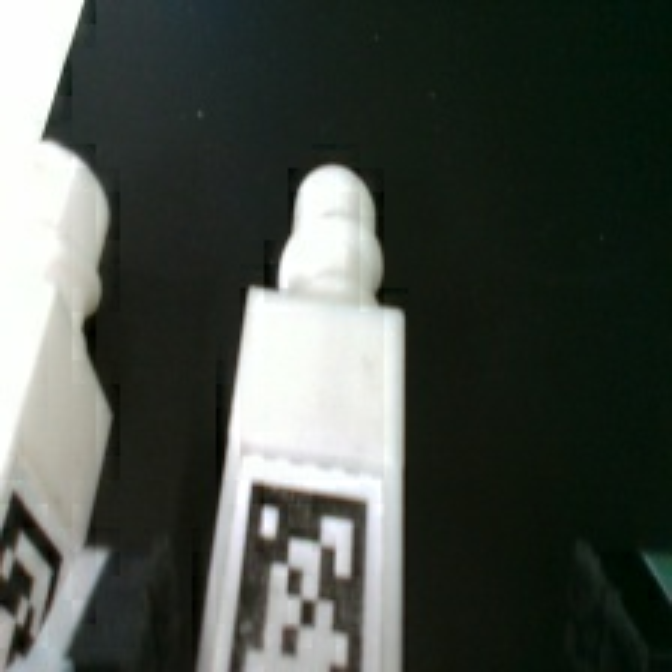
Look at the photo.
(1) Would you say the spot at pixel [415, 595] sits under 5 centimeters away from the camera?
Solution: No.
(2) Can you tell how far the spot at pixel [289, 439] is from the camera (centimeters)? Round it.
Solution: 8
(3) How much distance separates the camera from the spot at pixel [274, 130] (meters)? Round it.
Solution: 0.15
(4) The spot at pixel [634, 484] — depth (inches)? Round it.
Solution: 4
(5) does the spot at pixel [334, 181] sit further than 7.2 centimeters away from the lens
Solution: Yes.
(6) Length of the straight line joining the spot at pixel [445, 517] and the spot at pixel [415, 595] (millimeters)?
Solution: 13
